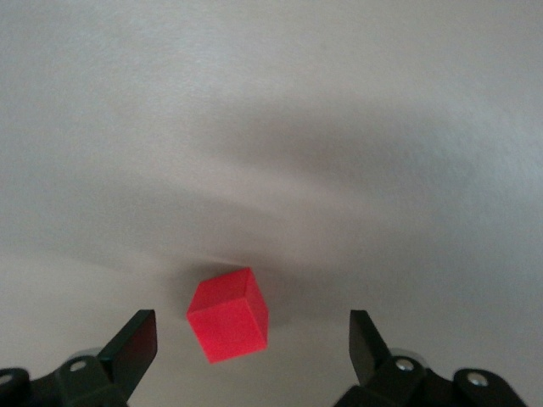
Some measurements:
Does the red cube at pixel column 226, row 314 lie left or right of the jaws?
Left.
